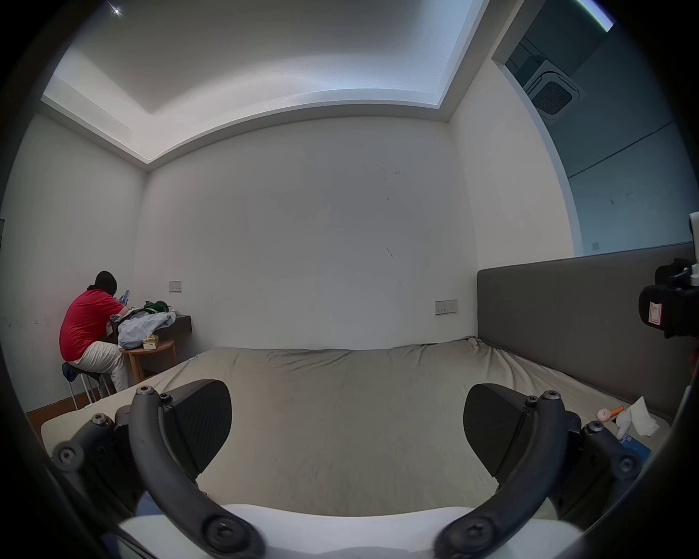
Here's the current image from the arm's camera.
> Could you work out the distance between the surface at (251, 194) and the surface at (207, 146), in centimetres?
Close to 88.5cm.
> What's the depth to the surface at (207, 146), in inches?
Somewhere near 55.7in.
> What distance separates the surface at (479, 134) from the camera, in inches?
Maybe 40.8in.
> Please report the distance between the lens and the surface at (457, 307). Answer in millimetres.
Approximately 1353mm.
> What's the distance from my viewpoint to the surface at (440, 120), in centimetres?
About 138.8cm.
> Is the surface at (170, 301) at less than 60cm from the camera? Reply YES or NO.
NO
